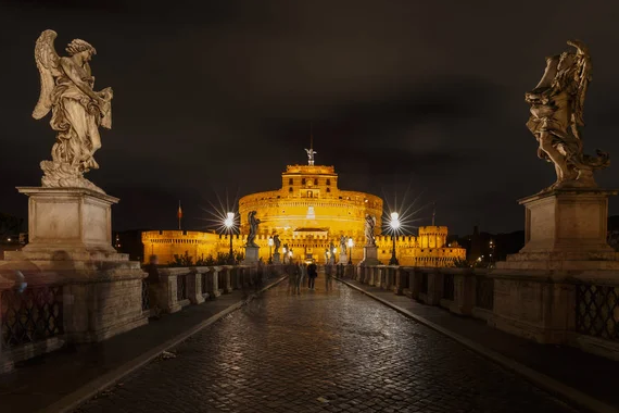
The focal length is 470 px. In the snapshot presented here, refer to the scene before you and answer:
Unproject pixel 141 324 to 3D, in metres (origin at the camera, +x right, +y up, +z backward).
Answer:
(-3.42, -2.40, -9.56)

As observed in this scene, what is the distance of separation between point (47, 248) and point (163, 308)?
4281mm

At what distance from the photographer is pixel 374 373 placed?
618 cm

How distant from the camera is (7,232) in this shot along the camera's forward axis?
262 ft

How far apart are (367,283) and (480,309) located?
17.9 meters

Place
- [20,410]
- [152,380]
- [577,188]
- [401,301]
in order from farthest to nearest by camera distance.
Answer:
1. [401,301]
2. [577,188]
3. [152,380]
4. [20,410]

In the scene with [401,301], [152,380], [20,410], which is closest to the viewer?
[20,410]

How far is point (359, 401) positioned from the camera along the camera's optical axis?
5.01 m

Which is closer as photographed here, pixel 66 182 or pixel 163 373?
pixel 163 373

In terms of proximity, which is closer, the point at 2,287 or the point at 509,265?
the point at 2,287

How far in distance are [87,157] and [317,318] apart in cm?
646

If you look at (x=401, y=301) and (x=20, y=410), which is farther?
(x=401, y=301)

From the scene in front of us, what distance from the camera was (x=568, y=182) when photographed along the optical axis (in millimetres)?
7960

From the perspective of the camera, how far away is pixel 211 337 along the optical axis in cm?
884

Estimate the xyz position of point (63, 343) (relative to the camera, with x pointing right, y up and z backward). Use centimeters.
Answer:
(-386, -216, -736)

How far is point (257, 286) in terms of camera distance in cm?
2220

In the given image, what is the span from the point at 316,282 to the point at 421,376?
27.1m

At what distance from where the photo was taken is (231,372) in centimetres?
622

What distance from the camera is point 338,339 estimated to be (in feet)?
28.4

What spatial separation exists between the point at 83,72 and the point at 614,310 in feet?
31.6

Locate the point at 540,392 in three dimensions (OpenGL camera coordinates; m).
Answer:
(2.61, -2.11, -5.29)

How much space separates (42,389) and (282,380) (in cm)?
266

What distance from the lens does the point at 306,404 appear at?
4.90m
